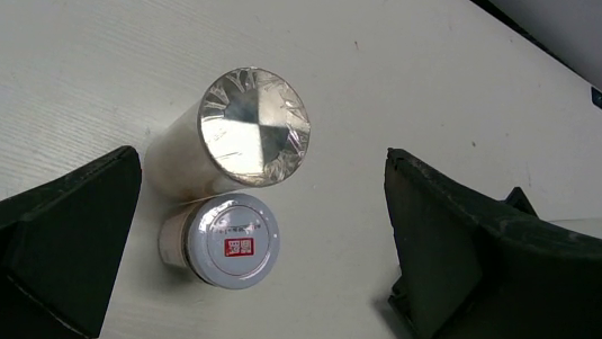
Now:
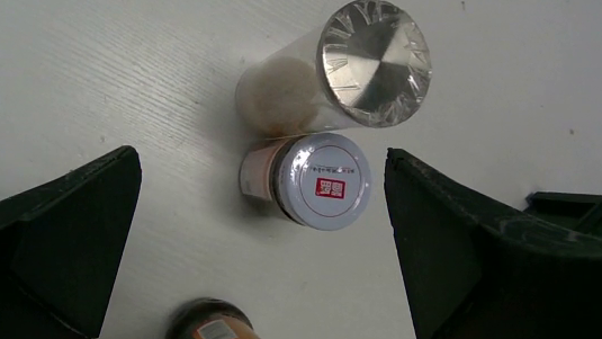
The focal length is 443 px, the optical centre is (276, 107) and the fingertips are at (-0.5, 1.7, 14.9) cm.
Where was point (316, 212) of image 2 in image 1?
[228, 272]
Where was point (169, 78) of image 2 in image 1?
[74, 160]
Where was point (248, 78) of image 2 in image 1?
[154, 148]
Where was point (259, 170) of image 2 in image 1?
[173, 238]
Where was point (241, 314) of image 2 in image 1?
out of view
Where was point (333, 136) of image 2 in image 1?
[236, 196]
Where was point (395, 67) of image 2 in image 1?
[273, 128]
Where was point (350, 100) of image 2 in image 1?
[234, 166]
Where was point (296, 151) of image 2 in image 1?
[201, 216]
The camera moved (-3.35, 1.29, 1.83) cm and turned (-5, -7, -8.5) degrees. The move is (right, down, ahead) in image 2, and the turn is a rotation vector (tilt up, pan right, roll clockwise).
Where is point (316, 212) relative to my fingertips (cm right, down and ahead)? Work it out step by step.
In image 1: (228, 272)
Lens distortion: small
Without the rotation = (228, 272) rotated by (5, 7, 8.5) degrees = (263, 224)
Shift in x = 263 - 316 = -53 px
Pixels from centre = 263 - 276 = -13 px
Depth = (focal length * move right - pixels from centre * move ahead) / shift = (443 * (-3.35) - (-13) * 1.83) / (-53) = (-1484.05 - (-23.79)) / (-53) = -1460.26 / (-53) = 27.6 cm
Right of the camera = (x - centre x) * depth / focal length = (316 - 276) * 27.6 / 443 = 2.5 cm
Down from the camera = (y - centre y) * depth / focal length = (212 - 107) * 27.6 / 443 = 6.5 cm
From the fingertips = (right, down, depth) - fingertips = (2.5, 6.5, 27.6) - (-0.5, 1.7, 14.9) = (3.0, 4.8, 12.7) cm
If I closed now, would that point be between the fingertips? no
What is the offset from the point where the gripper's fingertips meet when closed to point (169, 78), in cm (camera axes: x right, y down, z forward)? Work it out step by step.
In image 1: (74, 160)
Lens distortion: small
Without the rotation = (74, 160) rotated by (5, 7, 8.5) degrees = (134, 95)
Shift in x = 134 - 169 = -35 px
Pixels from centre = 134 - 276 = -142 px
Depth = (focal length * move right - pixels from centre * move ahead) / shift = (443 * (-3.35) - (-142) * 1.83) / (-35) = (-1484.05 - (-259.86)) / (-35) = -1224.19 / (-35) = 35.0 cm
Right of the camera = (x - centre x) * depth / focal length = (169 - 276) * 35.0 / 443 = -8.5 cm
Down from the camera = (y - centre y) * depth / focal length = (78 - 107) * 35.0 / 443 = -2.3 cm
From the fingertips = (right, down, depth) - fingertips = (-8.5, -2.3, 35.0) - (-0.5, 1.7, 14.9) = (-8.0, -4.0, 20.1) cm
If I closed now, would that point be between the fingertips? no
